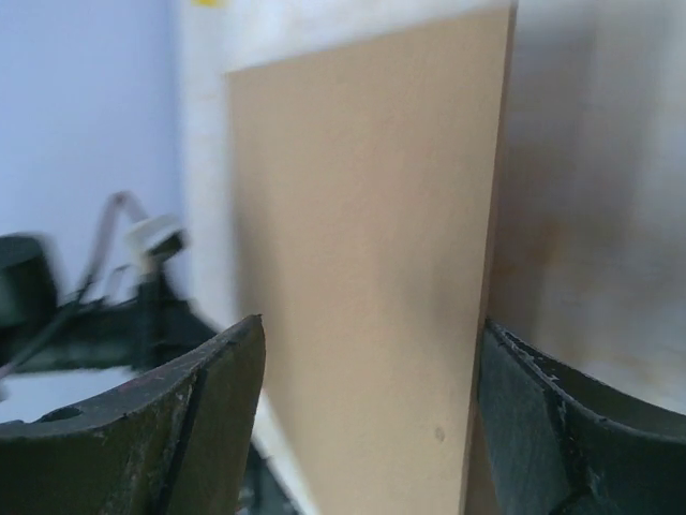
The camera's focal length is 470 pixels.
[INFO] closer one (the surface at (x=42, y=353), the surface at (x=133, y=451)): The surface at (x=133, y=451).
[INFO] camera depth of the surface at (x=541, y=356): 0.105 m.
[INFO] depth reading for the surface at (x=573, y=30): 0.150 m.
[INFO] proximity winner the surface at (x=178, y=103) vs the surface at (x=567, y=124): The surface at (x=567, y=124).
[INFO] depth to the surface at (x=524, y=43): 0.169 m.
